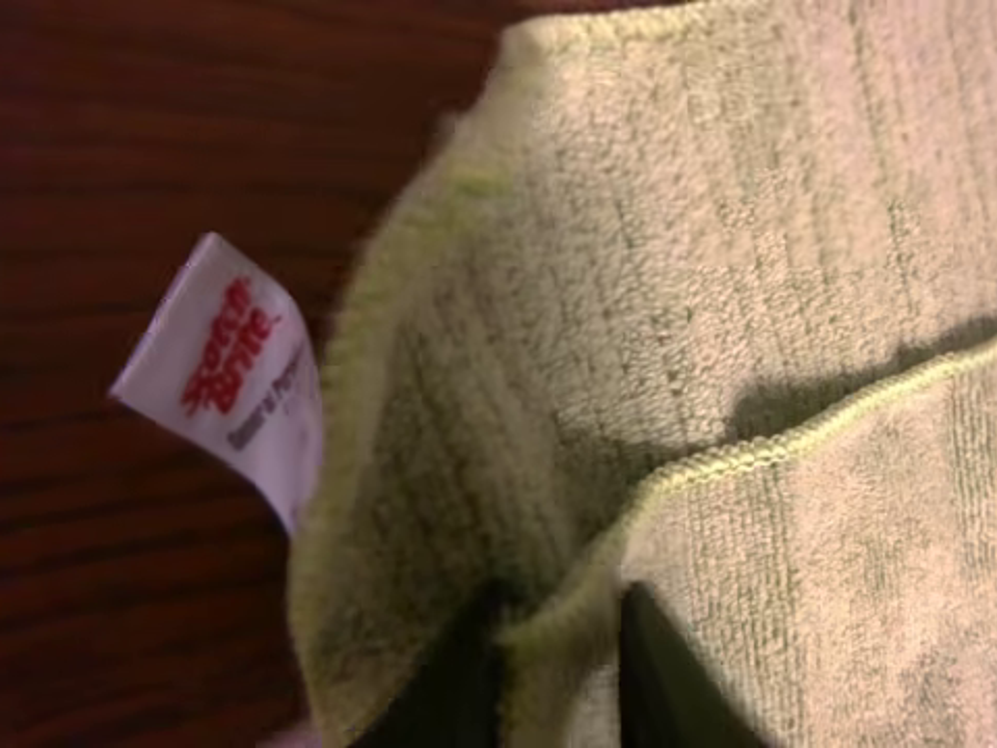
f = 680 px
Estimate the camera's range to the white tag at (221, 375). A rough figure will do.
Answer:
roughly 8 centimeters
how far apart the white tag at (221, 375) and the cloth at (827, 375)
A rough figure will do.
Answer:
roughly 11 centimeters
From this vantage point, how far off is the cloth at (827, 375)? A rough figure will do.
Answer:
roughly 14 centimeters
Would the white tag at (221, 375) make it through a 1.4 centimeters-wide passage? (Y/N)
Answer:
N
